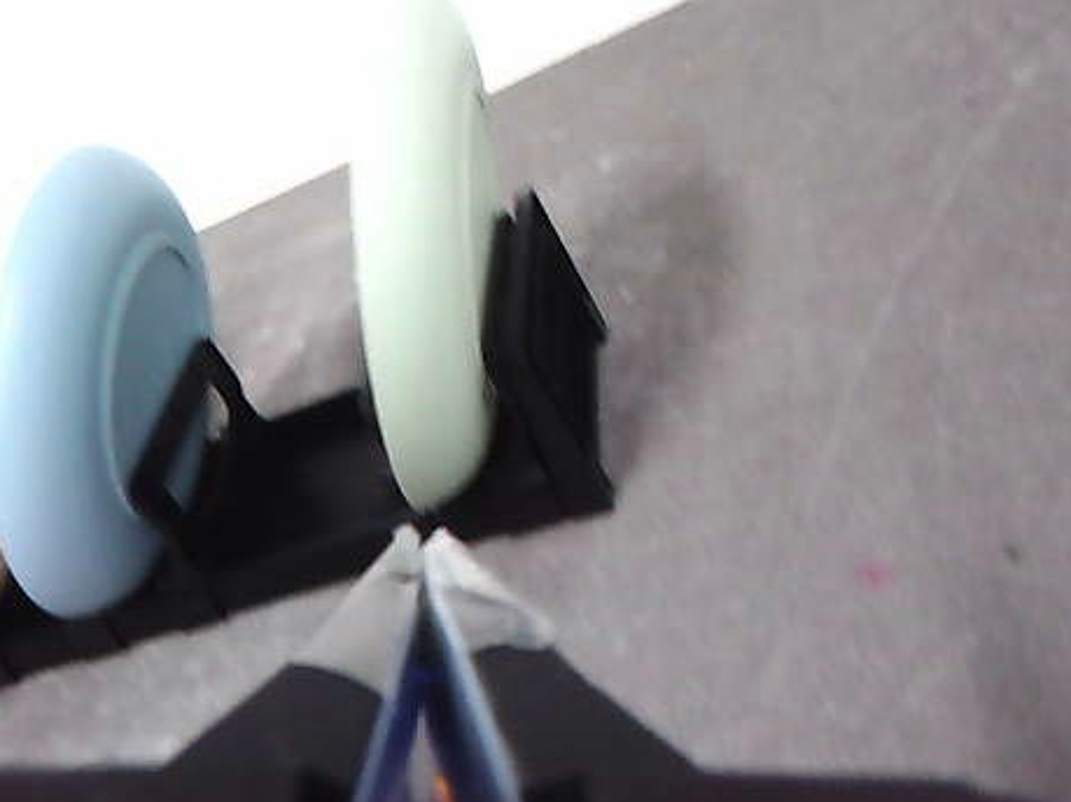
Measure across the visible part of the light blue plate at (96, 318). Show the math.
True size: about 18.3 cm
Edges: (36, 603), (135, 161)
Size in pixels = sqrt((135 - 36)^2 + (603 - 161)^2) = 453 px
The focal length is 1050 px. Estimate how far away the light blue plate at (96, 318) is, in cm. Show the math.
Distance from the camera = focal length * true size / size in pixels = 1050 * 18.3 / 453 = 42.4 cm
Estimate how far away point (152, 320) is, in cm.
44.6
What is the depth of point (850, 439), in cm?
35.7
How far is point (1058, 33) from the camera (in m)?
0.476
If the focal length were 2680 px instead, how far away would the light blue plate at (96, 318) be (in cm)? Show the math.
Distance from the camera = focal length * true size / size in pixels = 2680 * 18.3 / 453 = 108.3 cm
